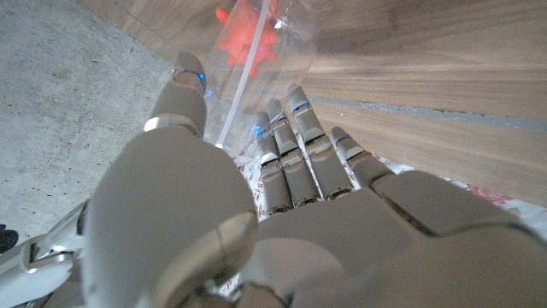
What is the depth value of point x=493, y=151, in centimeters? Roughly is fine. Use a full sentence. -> From where the picture was taken, point x=493, y=151 is about 22 centimeters away.
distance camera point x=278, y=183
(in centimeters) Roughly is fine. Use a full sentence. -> Looking through the camera, point x=278, y=183 is about 12 centimeters away.
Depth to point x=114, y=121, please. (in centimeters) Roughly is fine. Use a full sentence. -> Point x=114, y=121 is at a depth of 61 centimeters.
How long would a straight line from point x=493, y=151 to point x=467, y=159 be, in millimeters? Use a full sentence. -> The straight-line distance between point x=493, y=151 and point x=467, y=159 is 54 millimeters.
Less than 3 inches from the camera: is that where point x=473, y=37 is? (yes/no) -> no
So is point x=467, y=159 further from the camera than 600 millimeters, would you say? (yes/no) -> no
